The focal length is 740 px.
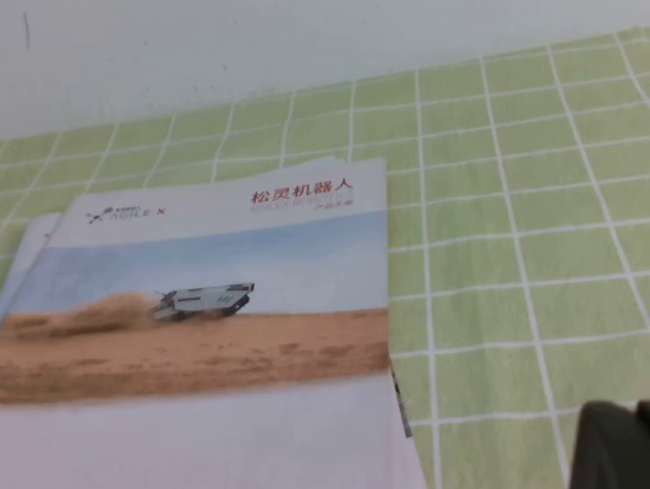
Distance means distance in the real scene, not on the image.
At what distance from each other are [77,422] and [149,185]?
0.711 feet

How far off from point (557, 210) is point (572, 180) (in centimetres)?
3.0

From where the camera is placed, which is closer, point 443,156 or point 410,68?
point 443,156

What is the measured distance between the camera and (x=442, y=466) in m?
0.296

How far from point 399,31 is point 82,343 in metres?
0.329

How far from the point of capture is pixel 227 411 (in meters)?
0.337

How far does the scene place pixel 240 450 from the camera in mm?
318

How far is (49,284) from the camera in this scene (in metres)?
0.443

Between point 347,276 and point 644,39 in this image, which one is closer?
point 347,276

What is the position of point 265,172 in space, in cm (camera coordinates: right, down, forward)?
(-4.1, -5.0, 51.0)

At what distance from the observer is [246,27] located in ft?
1.863

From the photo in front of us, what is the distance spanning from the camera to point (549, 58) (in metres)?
0.553

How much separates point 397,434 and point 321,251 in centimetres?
13.5

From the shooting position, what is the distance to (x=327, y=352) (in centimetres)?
35.3

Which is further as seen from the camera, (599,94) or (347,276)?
(599,94)

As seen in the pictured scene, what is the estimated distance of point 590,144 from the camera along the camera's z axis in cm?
45.5

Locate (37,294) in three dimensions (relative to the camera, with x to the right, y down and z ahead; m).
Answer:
(-0.167, 0.029, 0.437)

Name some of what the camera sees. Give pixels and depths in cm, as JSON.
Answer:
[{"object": "book", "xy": [191, 352], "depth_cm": 37.2}]
